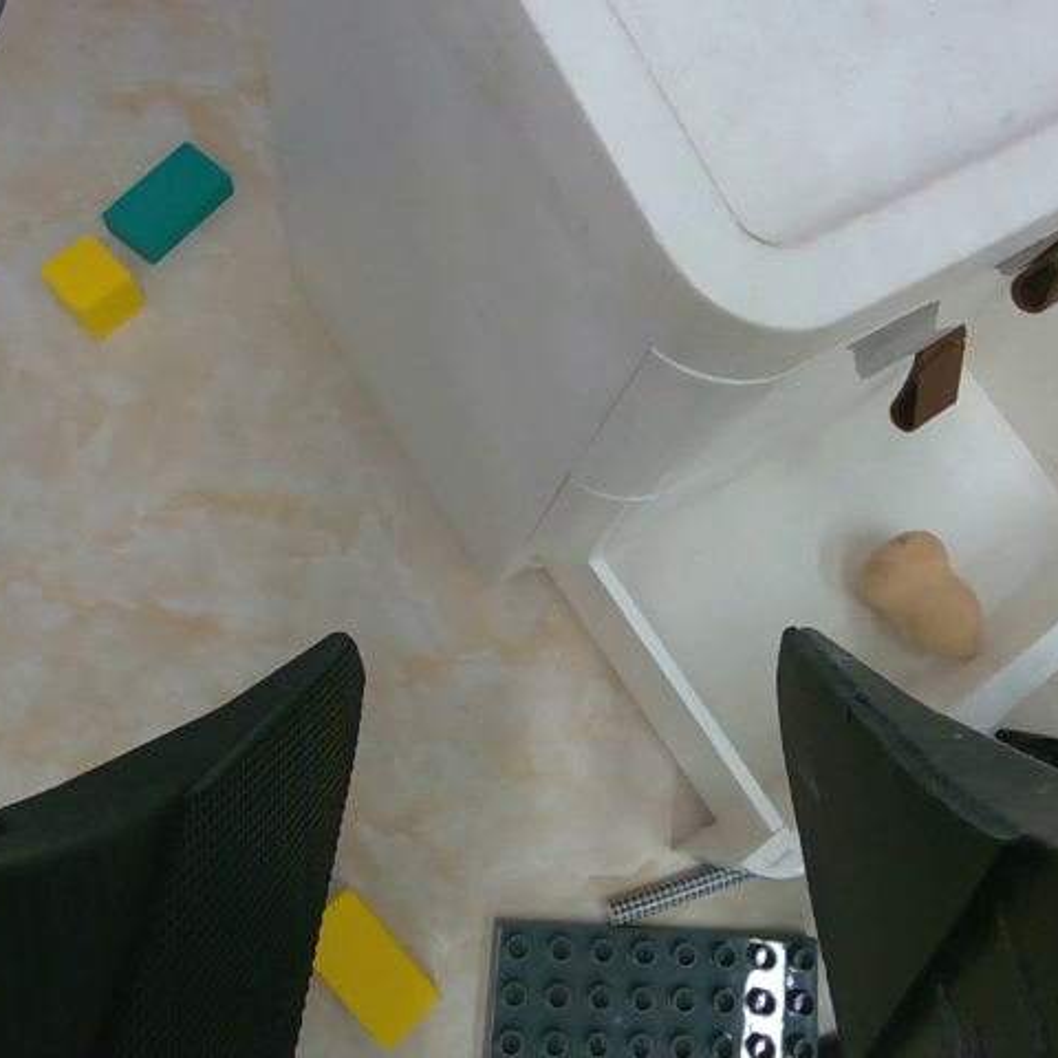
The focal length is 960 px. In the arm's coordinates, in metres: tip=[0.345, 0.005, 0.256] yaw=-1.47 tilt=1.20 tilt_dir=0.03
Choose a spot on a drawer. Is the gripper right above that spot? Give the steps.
Drawer: at (1050, 474)
Going straight down, the gripper lands at: (449, 769)
Gap right in the picture ≈ 0.274 m
Gap up in the picture ≈ 0.139 m
Picture right, in the arm's axes = (cos(yaw), sin(yaw)) = (cos(-1.47), sin(-1.47)) = (0.101, -0.995)
Picture up, in the arm's axes = (-sin(yaw), cos(yaw)) = (0.995, 0.101)
Move = gap right × picture right + gap up × picture up = 0.274 × (0.101, -0.995) + 0.139 × (0.995, 0.101) = (0.166, -0.259) m
New position = tip + move = (0.345, 0.005) + (0.166, -0.259) = (0.511, -0.254) m
Distance to move = √(0.166² + (-0.259)²) = 0.308 m
Lined up (within 0.02 m)? 0.308 ≥ 0.02, so no
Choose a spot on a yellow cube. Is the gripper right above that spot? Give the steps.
Yellow cube: at (95, 287)
Going straight down, the gripper lands at: (449, 769)
Gap right in the picture ≈ -0.148 m
Gap up in the picture ≈ 0.177 m
Picture right, in the arm's axes = (cos(yaw), sin(yaw)) = (cos(-1.47), sin(-1.47)) = (0.101, -0.995)
Picture up, in the arm's axes = (-sin(yaw), cos(yaw)) = (0.995, 0.101)
Move = gap right × picture right + gap up × picture up = -0.148 × (0.101, -0.995) + 0.177 × (0.995, 0.101) = (0.161, 0.165) m
New position = tip + move = (0.345, 0.005) + (0.161, 0.165) = (0.506, 0.170) m
Distance to move = √(0.161² + 0.165²) = 0.231 m
Lined up (within 0.02 m)? 0.231 ≥ 0.02, so no
